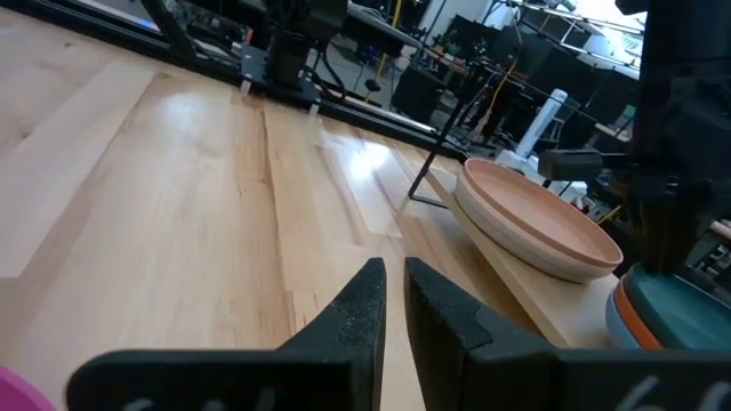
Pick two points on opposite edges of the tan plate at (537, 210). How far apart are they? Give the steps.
Actual span ~ 18.4 cm
Opposite edges: (465, 163), (617, 264)
Span in the image = sqrt((617 - 465)**2 + (264 - 163)**2) = 182 px
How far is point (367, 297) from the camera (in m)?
0.078
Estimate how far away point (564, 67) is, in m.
3.776
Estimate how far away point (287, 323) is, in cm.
22.9
